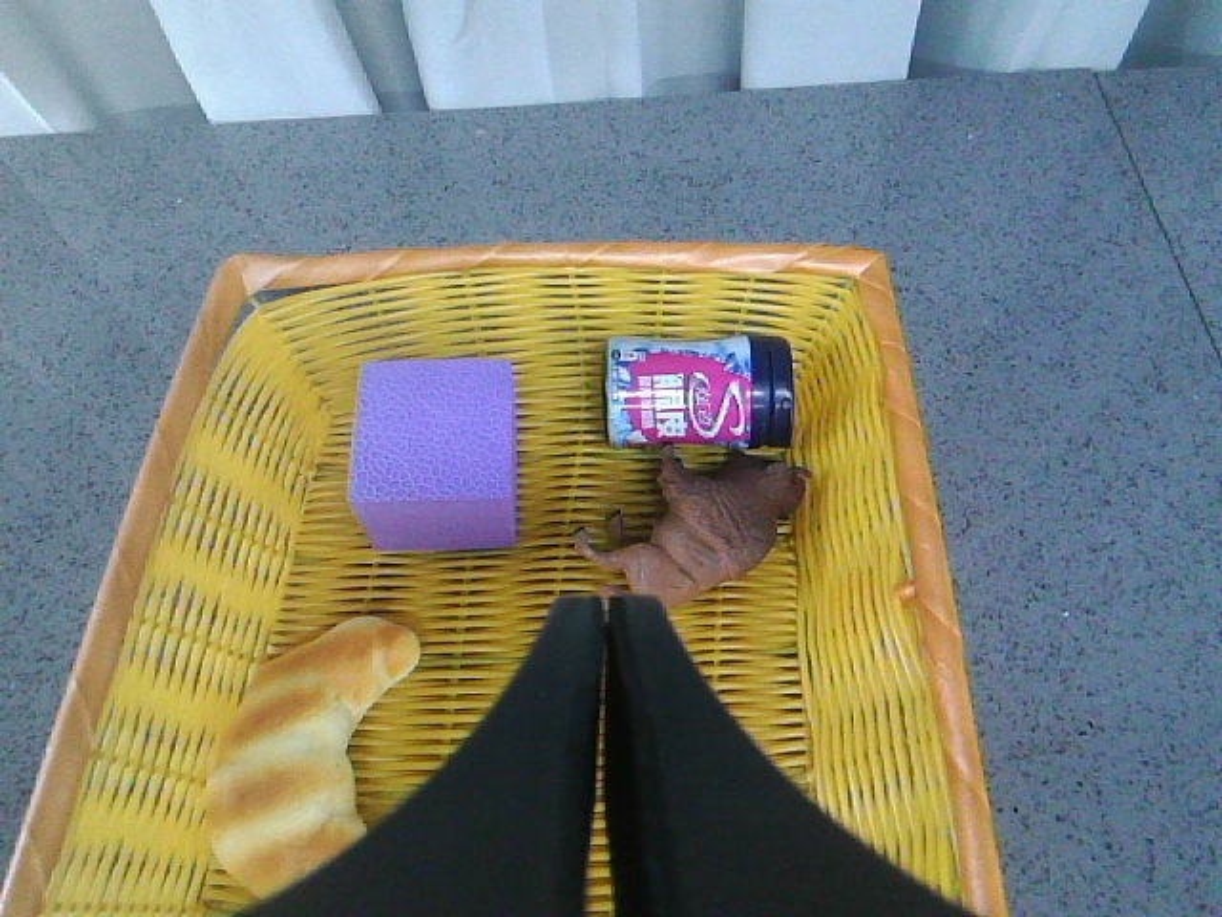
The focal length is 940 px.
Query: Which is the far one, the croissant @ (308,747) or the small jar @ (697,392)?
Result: The small jar.
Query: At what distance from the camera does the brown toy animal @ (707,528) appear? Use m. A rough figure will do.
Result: About 0.37 m.
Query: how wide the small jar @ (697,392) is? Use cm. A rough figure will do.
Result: About 4 cm.
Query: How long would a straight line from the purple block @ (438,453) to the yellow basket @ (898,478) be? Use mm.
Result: About 172 mm.
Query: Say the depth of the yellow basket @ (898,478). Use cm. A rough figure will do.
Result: About 35 cm.
